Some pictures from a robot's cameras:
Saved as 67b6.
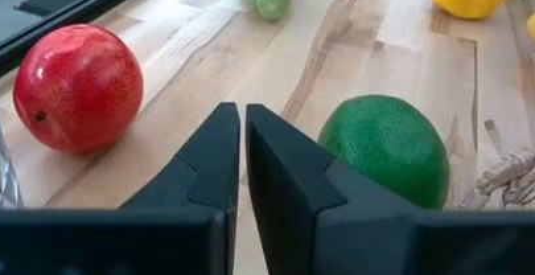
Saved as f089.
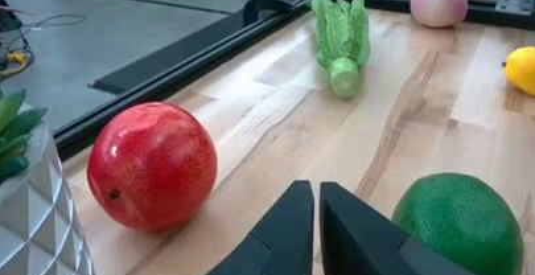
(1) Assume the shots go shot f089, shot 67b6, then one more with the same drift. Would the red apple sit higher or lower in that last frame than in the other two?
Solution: higher
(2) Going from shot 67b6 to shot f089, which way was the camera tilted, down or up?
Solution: up
